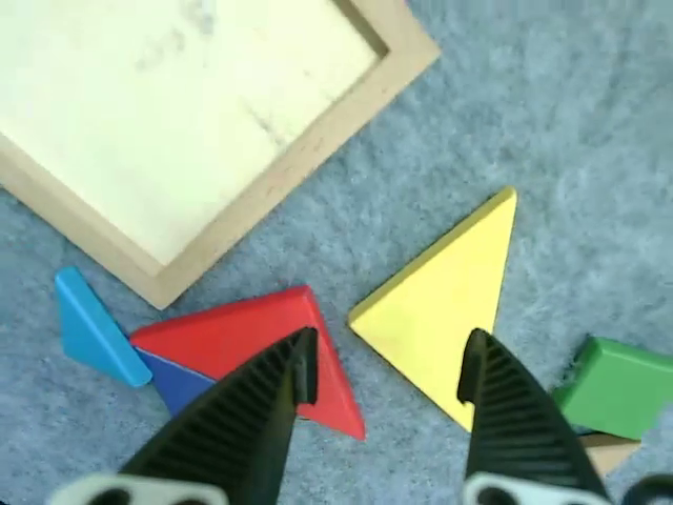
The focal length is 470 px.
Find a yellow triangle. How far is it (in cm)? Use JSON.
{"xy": [419, 318], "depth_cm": 15.9}
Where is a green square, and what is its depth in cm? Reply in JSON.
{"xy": [617, 395], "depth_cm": 17.0}
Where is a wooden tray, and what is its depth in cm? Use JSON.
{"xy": [162, 121], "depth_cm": 14.2}
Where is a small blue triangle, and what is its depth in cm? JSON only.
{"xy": [92, 337], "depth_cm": 16.3}
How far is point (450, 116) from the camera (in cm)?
13.9
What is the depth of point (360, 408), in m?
0.189
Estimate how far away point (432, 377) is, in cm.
17.1
